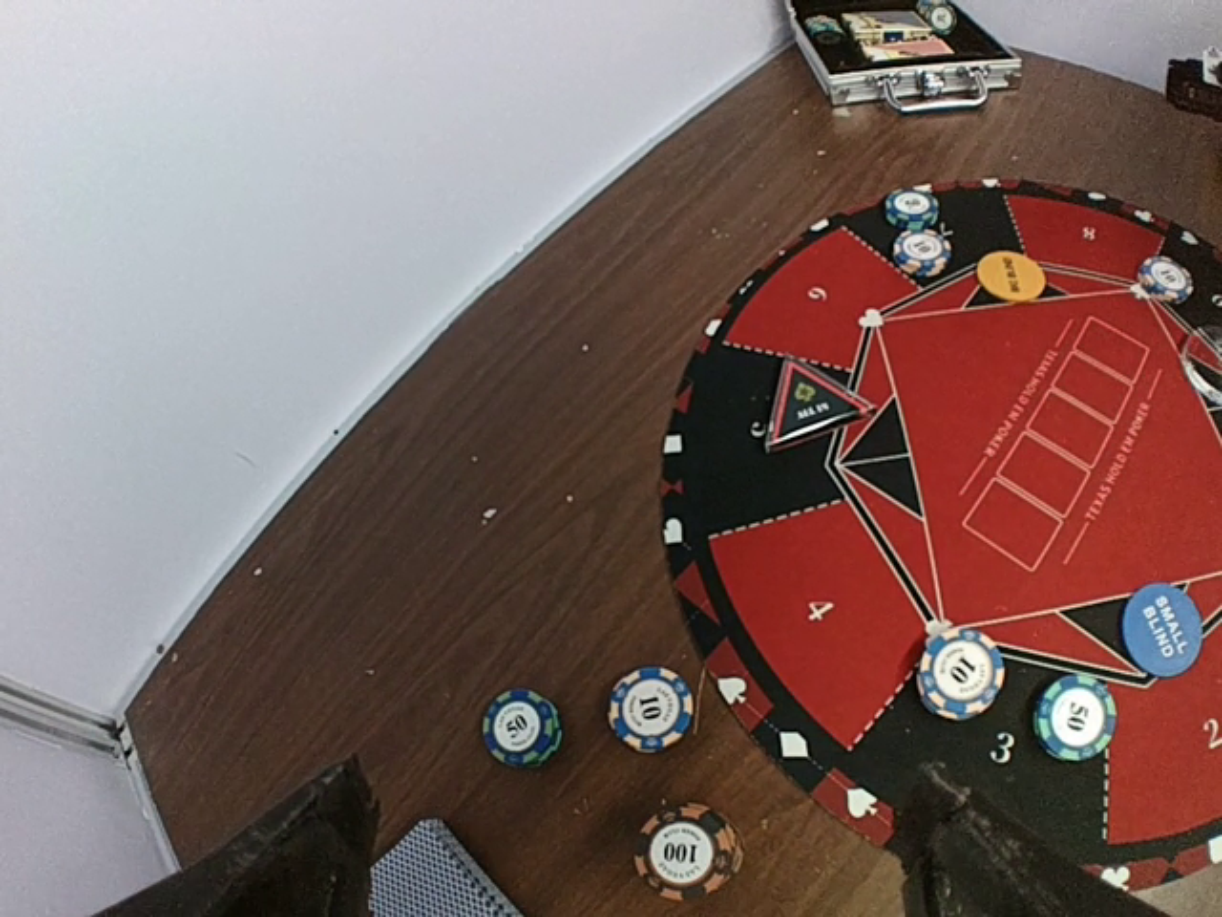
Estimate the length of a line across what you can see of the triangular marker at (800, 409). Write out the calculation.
Real size ≈ 4.7 cm
Opposite edges: (773, 403), (849, 422)
Size in the image = √((849 - 773)² + (422 - 403)²) = 78 px
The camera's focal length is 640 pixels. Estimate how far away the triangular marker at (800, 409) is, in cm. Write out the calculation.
Distance from the camera = focal length · real size / size in the image = 640 · 4.7 / 78 = 38.6 cm
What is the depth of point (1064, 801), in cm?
21.9
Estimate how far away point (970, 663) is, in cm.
25.6
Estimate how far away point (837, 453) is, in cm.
34.7
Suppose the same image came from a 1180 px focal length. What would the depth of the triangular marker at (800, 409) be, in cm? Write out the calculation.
Distance from the camera = focal length · real size / size in the image = 1180 · 4.7 / 78 = 71.1 cm
